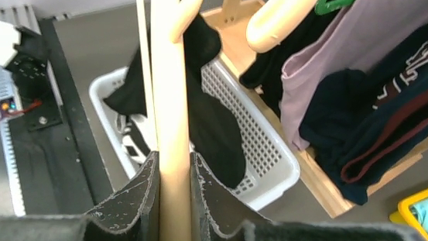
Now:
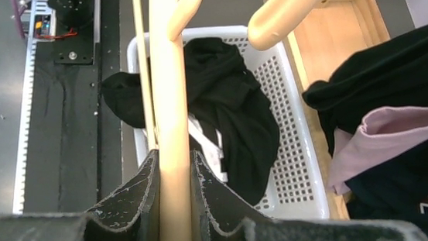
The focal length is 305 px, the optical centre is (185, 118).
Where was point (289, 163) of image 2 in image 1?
[252, 139]
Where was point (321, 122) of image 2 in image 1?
[265, 102]
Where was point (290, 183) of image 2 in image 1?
[260, 155]
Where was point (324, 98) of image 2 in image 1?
[256, 76]
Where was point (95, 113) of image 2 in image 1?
[77, 160]
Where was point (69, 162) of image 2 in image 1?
[67, 209]
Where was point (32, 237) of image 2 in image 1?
on the gripper
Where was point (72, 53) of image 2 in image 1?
[42, 118]
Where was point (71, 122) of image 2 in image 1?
[58, 175]
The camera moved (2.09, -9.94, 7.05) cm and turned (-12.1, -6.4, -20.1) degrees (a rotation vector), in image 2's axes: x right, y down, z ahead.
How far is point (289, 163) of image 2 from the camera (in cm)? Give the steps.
Match in image 1: (252, 139)
Lens distortion: small
Corrected for the turn = (252, 139) rotated by (12.1, 6.4, 20.1) degrees = (288, 104)
Disparity in y = 104 - 163 = -59 px
Pixels from centre = 104 - 118 = -14 px
Depth = (focal length * move down - pixels from centre * move ahead) / disparity = (305 * (-9.94) - (-14) * 7.05) / (-59) = (-3031.7 - (-98.7)) / (-59) = -2933 / (-59) = 49.7 cm
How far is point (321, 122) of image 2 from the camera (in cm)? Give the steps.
Match in image 1: (265, 102)
Lens distortion: small
Corrected for the turn = (265, 102) rotated by (12.1, 6.4, 20.1) degrees = (317, 72)
Disparity in y = 72 - 122 = -50 px
Pixels from centre = 72 - 118 = -46 px
Depth = (focal length * move down - pixels from centre * move ahead) / disparity = (305 * (-9.94) - (-46) * 7.05) / (-50) = (-3031.7 - (-324.3)) / (-50) = -2707.4 / (-50) = 54.1 cm
